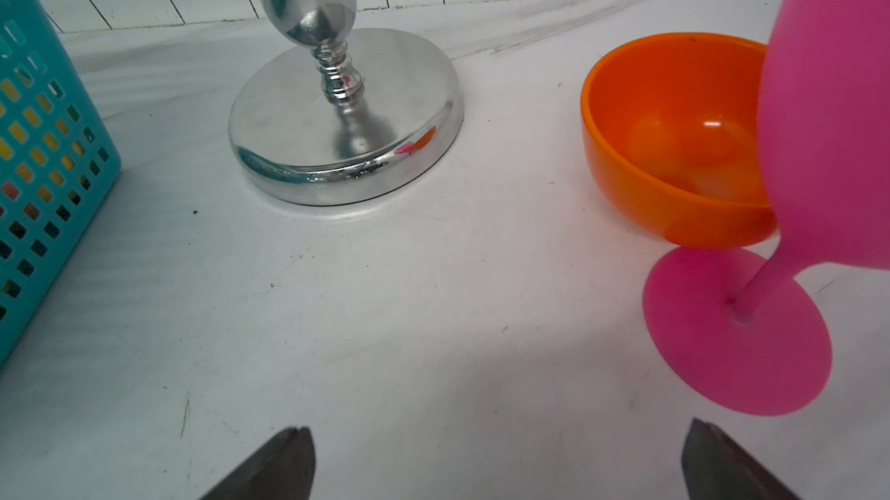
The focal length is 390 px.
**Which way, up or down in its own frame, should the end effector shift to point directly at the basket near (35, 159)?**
In the gripper's frame, the vertical direction toward the basket near (35, 159) is up.

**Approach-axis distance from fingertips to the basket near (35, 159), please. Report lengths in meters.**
The approach-axis offset between the TCP and the basket near (35, 159) is 0.117 m.

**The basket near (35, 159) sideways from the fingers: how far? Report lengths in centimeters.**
The side offset from the fingertips to the basket near (35, 159) works out to 22.3 cm left.

